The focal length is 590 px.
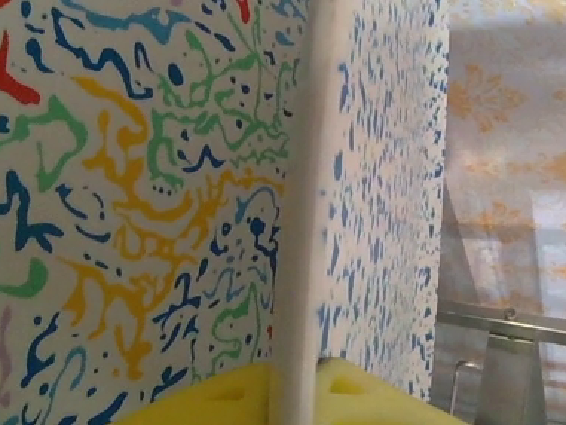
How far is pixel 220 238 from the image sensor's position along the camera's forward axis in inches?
6.46

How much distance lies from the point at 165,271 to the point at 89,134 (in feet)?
0.13

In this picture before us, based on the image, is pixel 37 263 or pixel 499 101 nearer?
pixel 37 263

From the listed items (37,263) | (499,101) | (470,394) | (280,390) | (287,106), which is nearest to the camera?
(280,390)

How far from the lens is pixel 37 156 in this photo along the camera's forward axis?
11.0 cm

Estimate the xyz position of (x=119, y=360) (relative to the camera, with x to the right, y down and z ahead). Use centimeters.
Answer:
(-3.7, 3.3, 13.4)

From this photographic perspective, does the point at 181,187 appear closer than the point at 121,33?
No

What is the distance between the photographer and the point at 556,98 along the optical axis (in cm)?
34.6

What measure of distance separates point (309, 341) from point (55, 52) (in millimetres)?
77

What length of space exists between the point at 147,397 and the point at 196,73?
0.08 m

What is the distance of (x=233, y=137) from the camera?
16.6cm

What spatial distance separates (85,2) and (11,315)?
62 mm

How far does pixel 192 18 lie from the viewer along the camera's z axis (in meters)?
0.15

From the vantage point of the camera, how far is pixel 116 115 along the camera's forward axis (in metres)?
0.13

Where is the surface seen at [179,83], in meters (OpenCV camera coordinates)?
(-0.026, -0.032, 0.144)

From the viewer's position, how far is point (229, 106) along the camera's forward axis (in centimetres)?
16.3

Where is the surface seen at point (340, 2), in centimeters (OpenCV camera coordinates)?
(0.8, -2.8, 7.5)

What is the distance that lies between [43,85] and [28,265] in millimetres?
34

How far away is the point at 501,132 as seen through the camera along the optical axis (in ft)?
1.26

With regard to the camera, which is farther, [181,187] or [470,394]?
[470,394]

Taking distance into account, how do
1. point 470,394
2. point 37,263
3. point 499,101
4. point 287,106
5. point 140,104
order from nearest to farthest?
point 37,263
point 140,104
point 287,106
point 499,101
point 470,394

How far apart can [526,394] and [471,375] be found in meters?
0.04

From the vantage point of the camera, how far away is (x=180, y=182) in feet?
0.48
